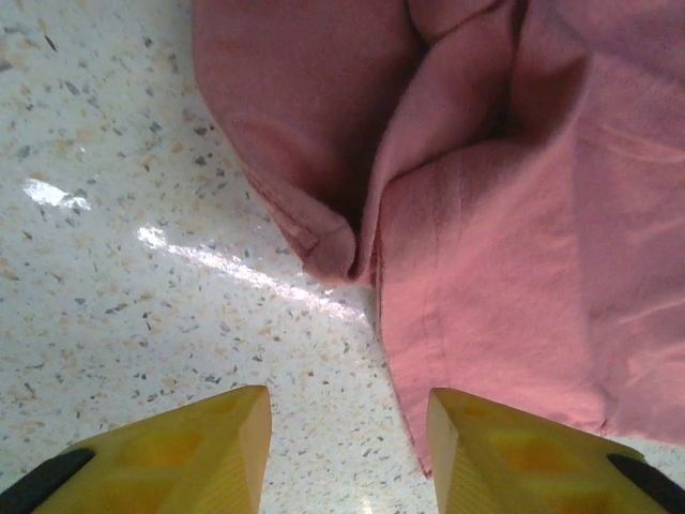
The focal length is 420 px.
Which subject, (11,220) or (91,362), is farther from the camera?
(91,362)

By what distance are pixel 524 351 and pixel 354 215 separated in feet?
0.328

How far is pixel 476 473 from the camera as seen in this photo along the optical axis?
2.38 inches

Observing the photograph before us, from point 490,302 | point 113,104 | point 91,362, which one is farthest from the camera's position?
point 490,302

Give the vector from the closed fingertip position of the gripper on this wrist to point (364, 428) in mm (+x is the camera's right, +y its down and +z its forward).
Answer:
(9, 42, 92)

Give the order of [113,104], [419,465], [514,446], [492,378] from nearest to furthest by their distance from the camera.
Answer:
[514,446], [113,104], [492,378], [419,465]

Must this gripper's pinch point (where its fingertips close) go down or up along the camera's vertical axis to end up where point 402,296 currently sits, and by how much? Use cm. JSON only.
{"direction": "up", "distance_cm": 2.1}

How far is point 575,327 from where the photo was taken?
173mm

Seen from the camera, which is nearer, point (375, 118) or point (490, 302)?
point (375, 118)

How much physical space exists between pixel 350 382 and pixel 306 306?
4.4 cm

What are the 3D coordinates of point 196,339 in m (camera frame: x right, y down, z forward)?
(-0.050, 0.029, 0.142)

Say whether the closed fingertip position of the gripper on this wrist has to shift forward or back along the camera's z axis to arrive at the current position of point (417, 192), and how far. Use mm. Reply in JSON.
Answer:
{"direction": "forward", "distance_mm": 24}

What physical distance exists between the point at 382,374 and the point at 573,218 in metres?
0.095

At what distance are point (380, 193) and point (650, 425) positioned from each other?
24.5 cm

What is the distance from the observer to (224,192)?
4.79 inches

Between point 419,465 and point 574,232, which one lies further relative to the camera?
point 419,465

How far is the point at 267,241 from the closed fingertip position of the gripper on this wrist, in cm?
6.1

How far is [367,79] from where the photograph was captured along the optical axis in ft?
0.378

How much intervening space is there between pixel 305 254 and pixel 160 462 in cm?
6.7

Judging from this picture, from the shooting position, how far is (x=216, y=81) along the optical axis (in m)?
0.104

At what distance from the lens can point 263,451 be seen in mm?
87

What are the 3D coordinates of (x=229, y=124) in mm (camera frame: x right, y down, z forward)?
(-29, -34, 109)

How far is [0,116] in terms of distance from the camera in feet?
0.327

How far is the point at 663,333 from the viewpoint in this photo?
201 millimetres

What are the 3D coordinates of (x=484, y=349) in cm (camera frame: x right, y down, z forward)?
(5.8, 3.8, 17.0)

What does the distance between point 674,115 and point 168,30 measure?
0.547 ft

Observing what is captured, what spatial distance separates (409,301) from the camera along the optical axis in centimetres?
14.5
